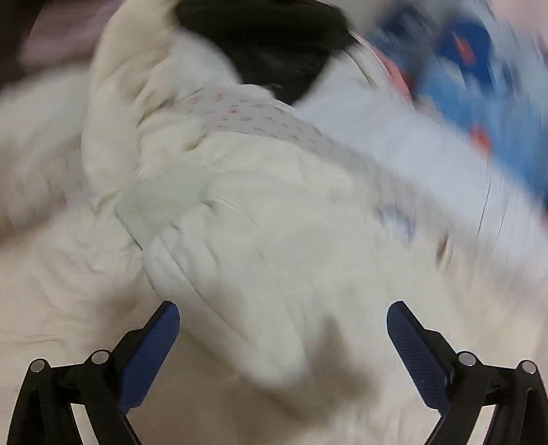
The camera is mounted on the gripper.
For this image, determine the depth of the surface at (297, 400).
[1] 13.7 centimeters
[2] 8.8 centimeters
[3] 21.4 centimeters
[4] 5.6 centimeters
1
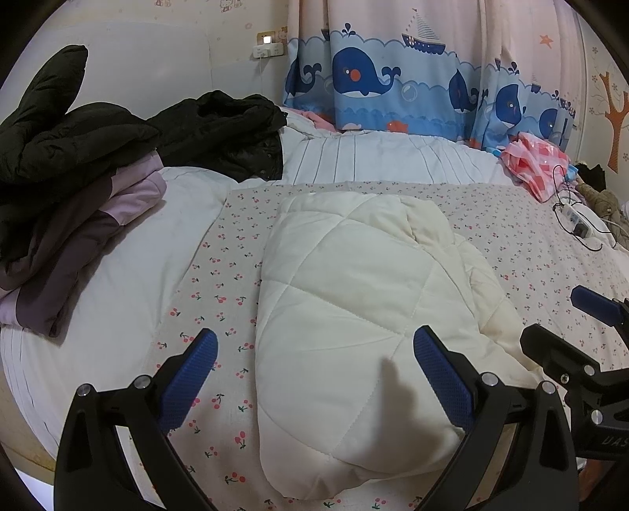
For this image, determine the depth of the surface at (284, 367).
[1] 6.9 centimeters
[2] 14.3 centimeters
2
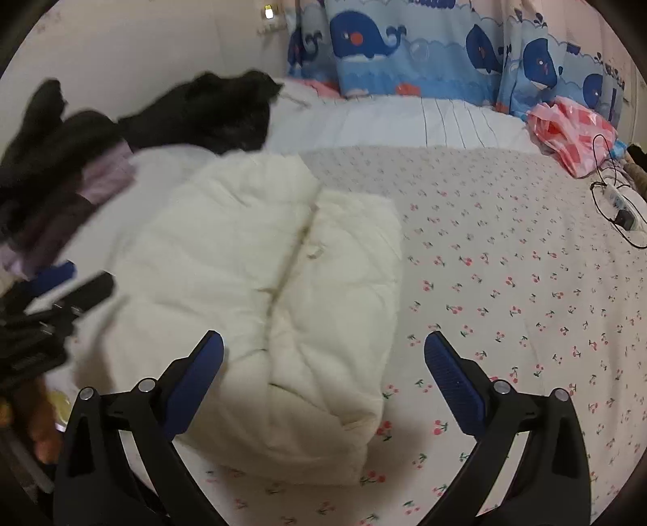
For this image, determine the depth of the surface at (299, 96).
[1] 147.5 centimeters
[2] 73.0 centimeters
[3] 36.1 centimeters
2
